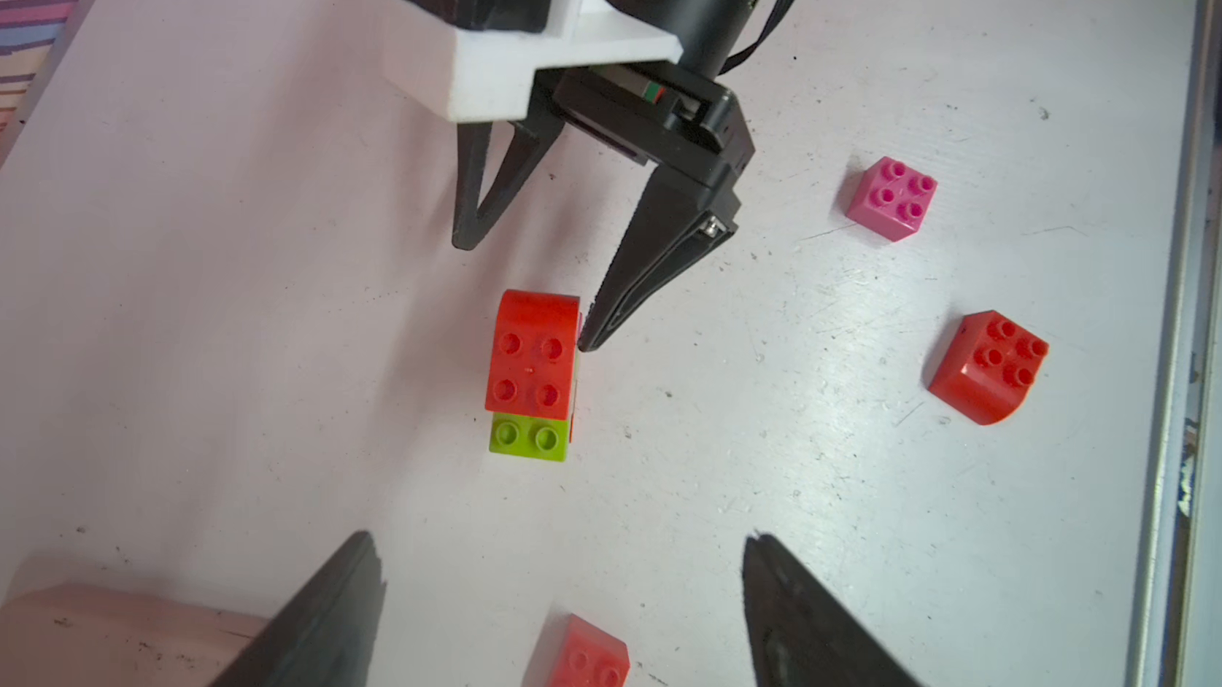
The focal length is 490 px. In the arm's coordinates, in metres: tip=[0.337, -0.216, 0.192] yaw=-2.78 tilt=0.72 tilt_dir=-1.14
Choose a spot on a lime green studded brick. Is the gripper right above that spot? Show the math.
Lime green studded brick: at (521, 435)
Spot straight below the gripper: (573, 467)
Offset right in the picture ≈ -0.019 m
Offset up in the picture ≈ 0.019 m
Picture right, in the arm's axes = (cos(yaw), sin(yaw)) = (cos(-2.78), sin(-2.78)) = (-0.935, -0.354)
Picture up, in the arm's axes = (-sin(yaw), cos(yaw)) = (0.354, -0.935)
Move = offset right · picture right + offset up · picture up = -0.019 · (-0.935, -0.354) + 0.019 · (0.354, -0.935) = (0.024, -0.011) m
New position = tip + move = (0.337, -0.216) + (0.024, -0.011) = (0.361, -0.227) m
Length of the move = √(0.024² + (-0.011)²) = 0.026 m
Lined up (within 0.02 m)? 0.026 ≥ 0.02, so no
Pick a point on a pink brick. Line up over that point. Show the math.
Pink brick: at (896, 192)
Spot straight below the gripper: (573, 467)
Offset right in the picture ≈ 0.181 m
Offset up in the picture ≈ 0.138 m
Picture right, in the arm's axes = (cos(yaw), sin(yaw)) = (cos(-2.78), sin(-2.78)) = (-0.935, -0.354)
Picture up, in the arm's axes = (-sin(yaw), cos(yaw)) = (0.354, -0.935)
Move = offset right · picture right + offset up · picture up = 0.181 · (-0.935, -0.354) + 0.138 · (0.354, -0.935) = (-0.120, -0.193) m
New position = tip + move = (0.337, -0.216) + (-0.120, -0.193) = (0.217, -0.409) m
Length of the move = √((-0.120)² + (-0.193)²) = 0.227 m
Lined up before the move (within 0.02 m)? 0.227 ≥ 0.02, so no
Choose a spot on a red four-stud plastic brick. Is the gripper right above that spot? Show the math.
Red four-stud plastic brick: at (988, 371)
Spot straight below the gripper: (573, 467)
Offset right in the picture ≈ 0.213 m
Offset up in the picture ≈ 0.046 m
Picture right, in the arm's axes = (cos(yaw), sin(yaw)) = (cos(-2.78), sin(-2.78)) = (-0.935, -0.354)
Picture up, in the arm's axes = (-sin(yaw), cos(yaw)) = (0.354, -0.935)
Move = offset right · picture right + offset up · picture up = 0.213 · (-0.935, -0.354) + 0.046 · (0.354, -0.935) = (-0.183, -0.118) m
New position = tip + move = (0.337, -0.216) + (-0.183, -0.118) = (0.154, -0.334) m
Length of the move = √((-0.183)² + (-0.118)²) = 0.218 m
Lined up (within 0.02 m)? 0.218 ≥ 0.02, so no
